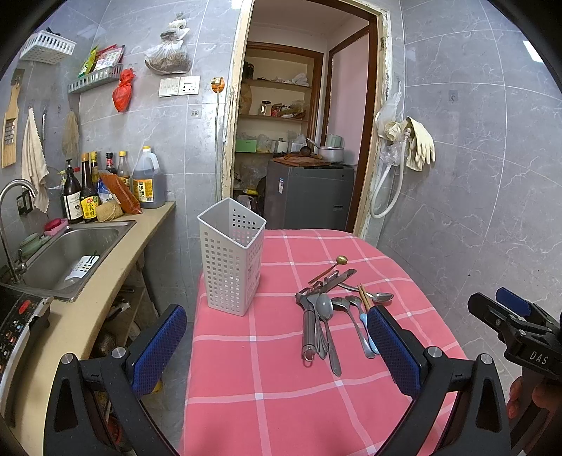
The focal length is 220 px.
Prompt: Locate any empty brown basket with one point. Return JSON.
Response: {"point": null}

Prompt: From this vantage point, how far off is the white perforated holder seen at (230, 258) in m? Round it. Return JSON.
Response: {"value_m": 0.30}

